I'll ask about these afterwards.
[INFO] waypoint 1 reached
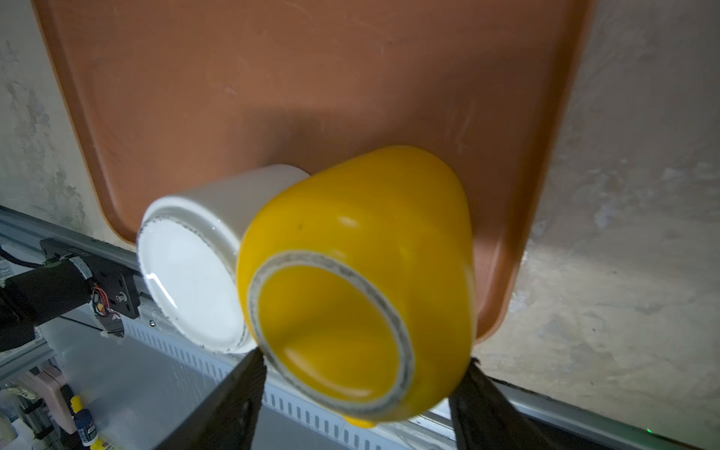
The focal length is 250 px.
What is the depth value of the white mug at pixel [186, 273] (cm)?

around 11.5cm

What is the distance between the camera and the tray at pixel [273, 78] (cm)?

around 15.8cm

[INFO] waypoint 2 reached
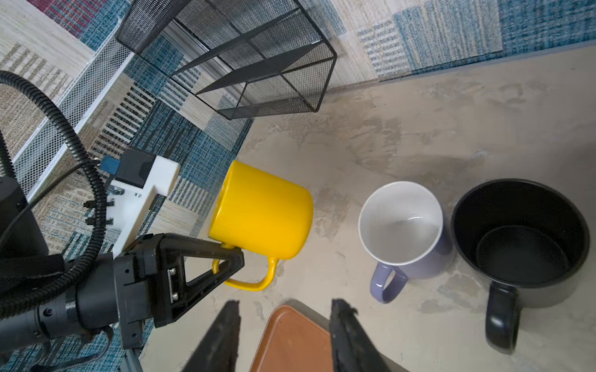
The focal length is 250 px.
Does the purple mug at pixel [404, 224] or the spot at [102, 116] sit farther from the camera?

the spot at [102, 116]

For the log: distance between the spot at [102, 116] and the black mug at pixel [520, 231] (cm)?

around 77.5cm

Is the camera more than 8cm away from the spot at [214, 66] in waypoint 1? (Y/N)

Y

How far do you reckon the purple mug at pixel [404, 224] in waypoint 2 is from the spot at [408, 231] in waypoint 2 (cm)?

around 1.1cm

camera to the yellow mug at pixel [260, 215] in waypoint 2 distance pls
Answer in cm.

around 23.7cm

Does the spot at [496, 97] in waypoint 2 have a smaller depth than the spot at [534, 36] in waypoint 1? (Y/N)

N

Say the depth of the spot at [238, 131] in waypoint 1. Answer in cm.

around 18.1cm

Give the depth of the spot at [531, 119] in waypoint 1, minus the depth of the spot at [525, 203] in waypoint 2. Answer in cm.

-12.0cm

